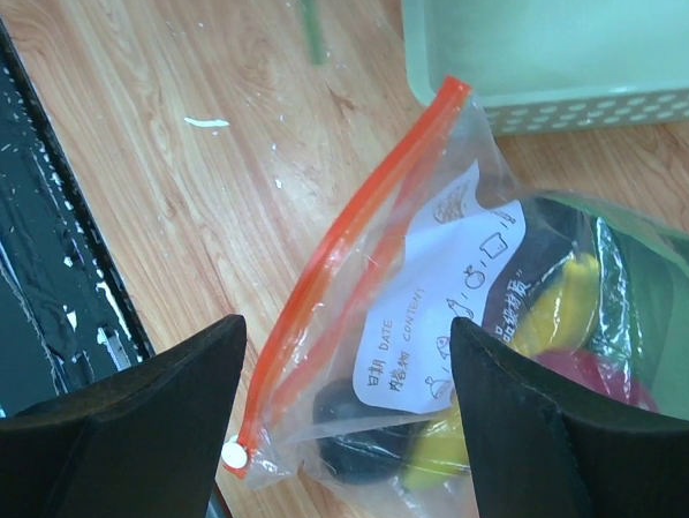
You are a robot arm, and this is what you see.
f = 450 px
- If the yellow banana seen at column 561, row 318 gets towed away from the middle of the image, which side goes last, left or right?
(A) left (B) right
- (A) left
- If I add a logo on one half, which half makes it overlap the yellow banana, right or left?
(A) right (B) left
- (A) right
